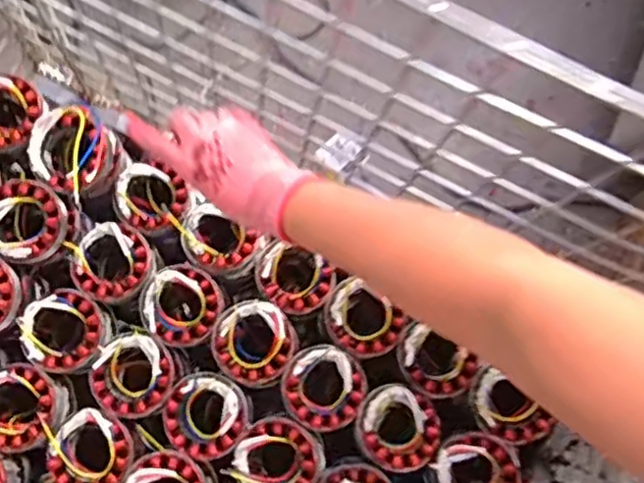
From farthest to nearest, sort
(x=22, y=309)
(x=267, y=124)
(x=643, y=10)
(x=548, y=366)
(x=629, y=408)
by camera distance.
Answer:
(x=643, y=10) → (x=22, y=309) → (x=267, y=124) → (x=548, y=366) → (x=629, y=408)

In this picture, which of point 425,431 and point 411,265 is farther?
point 425,431

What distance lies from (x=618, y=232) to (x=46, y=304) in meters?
0.544

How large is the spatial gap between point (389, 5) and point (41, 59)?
0.741 m

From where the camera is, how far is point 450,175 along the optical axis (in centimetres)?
54.3

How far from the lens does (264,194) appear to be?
19.58 inches

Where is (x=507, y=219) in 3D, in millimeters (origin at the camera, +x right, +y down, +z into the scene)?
(151, -19, 570)

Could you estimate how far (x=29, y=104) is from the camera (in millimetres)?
710

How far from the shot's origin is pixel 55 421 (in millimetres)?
697

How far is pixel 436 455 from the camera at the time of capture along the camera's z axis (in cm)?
72.5

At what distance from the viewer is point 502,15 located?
4.291 feet

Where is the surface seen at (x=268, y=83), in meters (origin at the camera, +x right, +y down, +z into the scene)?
(-0.045, -0.130, 0.548)

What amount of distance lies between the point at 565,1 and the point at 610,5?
0.296 ft

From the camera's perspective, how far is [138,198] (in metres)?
0.785

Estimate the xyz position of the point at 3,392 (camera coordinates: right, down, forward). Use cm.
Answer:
(-34.1, 16.2, 69.8)

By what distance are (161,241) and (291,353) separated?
20.8cm

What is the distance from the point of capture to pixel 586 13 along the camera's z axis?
1338 mm

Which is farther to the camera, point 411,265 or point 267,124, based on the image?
point 267,124

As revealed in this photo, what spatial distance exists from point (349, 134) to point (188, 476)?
386 mm

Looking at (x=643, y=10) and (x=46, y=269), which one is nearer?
(x=46, y=269)

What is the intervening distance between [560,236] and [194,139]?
0.304 meters

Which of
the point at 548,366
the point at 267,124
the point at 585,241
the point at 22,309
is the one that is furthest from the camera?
the point at 22,309

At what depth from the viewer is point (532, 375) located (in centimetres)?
34.4
